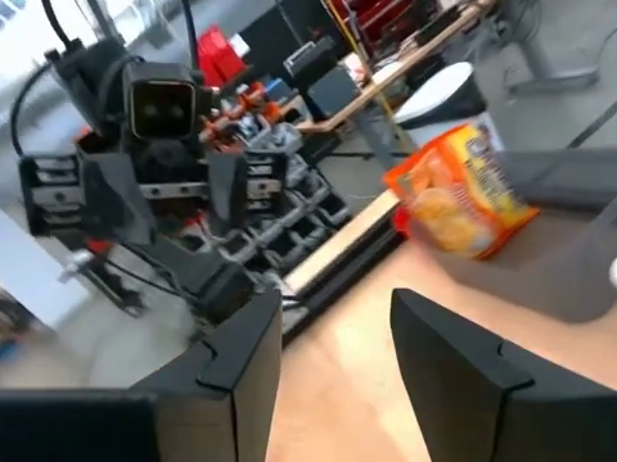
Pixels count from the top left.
Prompt: Please provide the camera-relative position of the orange snack packet as an (x, y, z) triple in metres, using the convention x right, y down, z forward.
Response: 0.164, -0.053, 0.441

